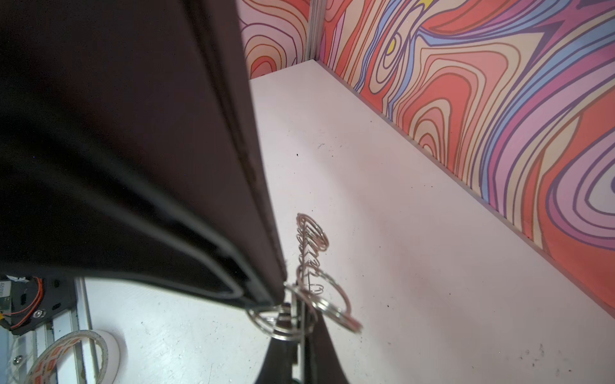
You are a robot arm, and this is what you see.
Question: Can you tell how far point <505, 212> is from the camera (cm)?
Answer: It's 47.2 centimetres away.

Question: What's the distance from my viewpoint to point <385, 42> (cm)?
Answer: The camera is 54.5 centimetres from point <385, 42>.

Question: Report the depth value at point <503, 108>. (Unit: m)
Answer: Roughly 0.410 metres.

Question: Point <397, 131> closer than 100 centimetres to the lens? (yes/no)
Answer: yes

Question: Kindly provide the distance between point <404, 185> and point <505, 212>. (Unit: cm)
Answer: My estimate is 22.7 centimetres.

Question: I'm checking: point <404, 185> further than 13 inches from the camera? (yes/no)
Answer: yes

